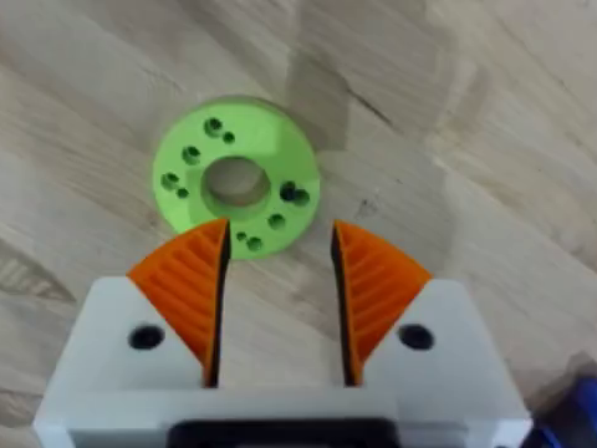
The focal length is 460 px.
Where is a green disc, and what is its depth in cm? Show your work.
Location: (235, 128)
Opposite edges: (162, 139), (315, 211)
Size in the image = √((315 − 162)² + (211 − 139)²) = 169 px
Real size ≈ 8.7 cm
Depth = focal length × real size / size in the image = 460 × 8.7 / 169 = 23.7 cm
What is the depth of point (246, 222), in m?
0.247
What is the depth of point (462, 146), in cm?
24.1
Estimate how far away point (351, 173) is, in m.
0.251
